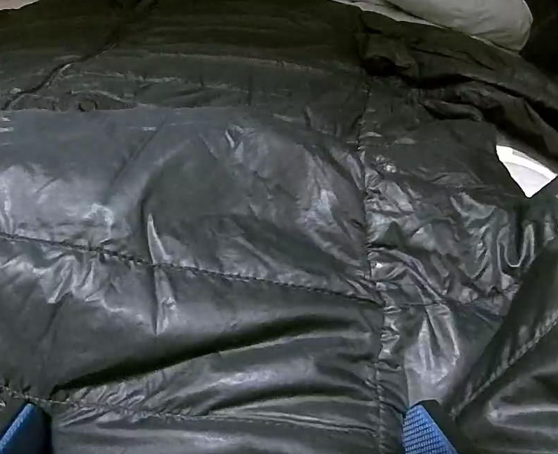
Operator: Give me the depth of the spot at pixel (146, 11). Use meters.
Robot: 0.355
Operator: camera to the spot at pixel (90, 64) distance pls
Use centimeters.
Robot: 25.8
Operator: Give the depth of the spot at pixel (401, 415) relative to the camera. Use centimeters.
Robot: 10.8
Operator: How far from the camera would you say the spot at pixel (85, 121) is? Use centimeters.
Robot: 18.4
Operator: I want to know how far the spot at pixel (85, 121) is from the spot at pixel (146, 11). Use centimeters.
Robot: 23.3
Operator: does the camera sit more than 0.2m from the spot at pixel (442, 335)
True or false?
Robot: false
